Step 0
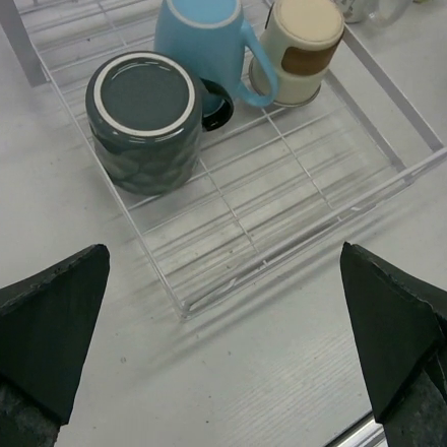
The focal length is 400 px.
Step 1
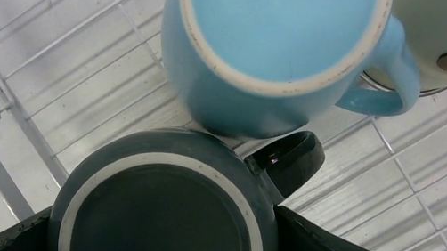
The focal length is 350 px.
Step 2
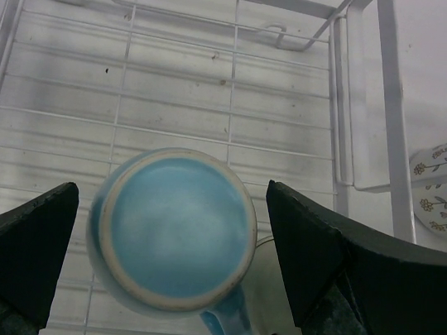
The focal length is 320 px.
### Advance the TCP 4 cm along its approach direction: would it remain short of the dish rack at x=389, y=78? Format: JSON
{"estimate": true}

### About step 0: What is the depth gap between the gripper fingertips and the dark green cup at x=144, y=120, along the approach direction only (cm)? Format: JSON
{"estimate_cm": 14.6}

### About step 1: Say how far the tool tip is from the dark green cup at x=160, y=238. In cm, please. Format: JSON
{"estimate_cm": 3.1}

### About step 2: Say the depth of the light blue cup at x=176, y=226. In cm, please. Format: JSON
{"estimate_cm": 11.3}

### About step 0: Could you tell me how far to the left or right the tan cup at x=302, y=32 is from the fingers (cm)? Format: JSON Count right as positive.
{"right_cm": 6.0}

